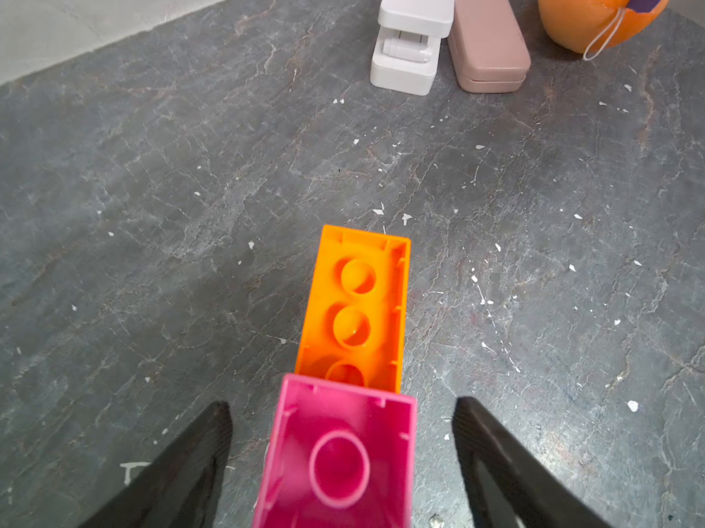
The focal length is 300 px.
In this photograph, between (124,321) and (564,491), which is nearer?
(564,491)

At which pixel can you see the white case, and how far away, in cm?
(408,55), 29.1 cm

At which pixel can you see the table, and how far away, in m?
(148,182), 0.253 m

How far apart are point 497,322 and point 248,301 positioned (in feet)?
0.62

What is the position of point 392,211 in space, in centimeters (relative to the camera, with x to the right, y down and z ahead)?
(3.5, -4.4, 25.9)

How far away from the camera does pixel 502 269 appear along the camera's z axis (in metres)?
0.25

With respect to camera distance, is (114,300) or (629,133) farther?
(629,133)

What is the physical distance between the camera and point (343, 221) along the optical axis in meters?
0.25

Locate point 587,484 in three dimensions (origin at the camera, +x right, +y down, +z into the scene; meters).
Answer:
(0.148, 0.130, 0.197)

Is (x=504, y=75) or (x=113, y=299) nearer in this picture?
(x=113, y=299)

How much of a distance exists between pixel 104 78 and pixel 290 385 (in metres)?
0.39

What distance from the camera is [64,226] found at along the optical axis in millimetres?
233

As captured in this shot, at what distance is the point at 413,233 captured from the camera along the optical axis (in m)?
0.25

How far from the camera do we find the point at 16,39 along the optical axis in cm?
28.1

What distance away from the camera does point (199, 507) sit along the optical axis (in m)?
0.08

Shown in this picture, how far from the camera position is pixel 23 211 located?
23.5 centimetres

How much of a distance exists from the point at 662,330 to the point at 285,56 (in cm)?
41.9

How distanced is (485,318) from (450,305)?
2.7 cm

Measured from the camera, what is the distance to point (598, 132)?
312mm
